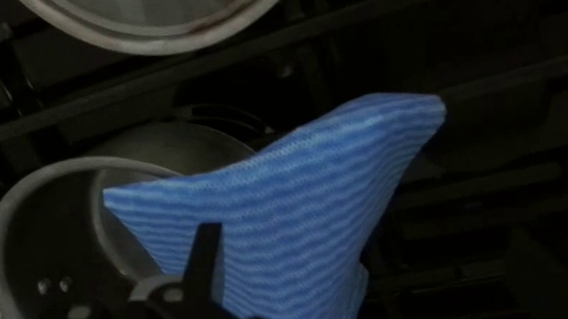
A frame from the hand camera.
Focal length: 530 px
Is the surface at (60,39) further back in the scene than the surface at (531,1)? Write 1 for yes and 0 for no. 1
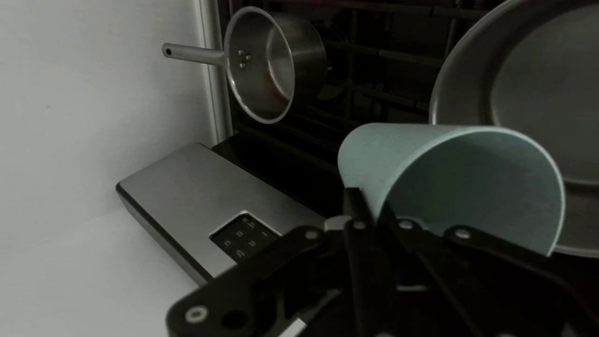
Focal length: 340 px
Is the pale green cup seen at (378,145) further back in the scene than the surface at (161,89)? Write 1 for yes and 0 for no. 0
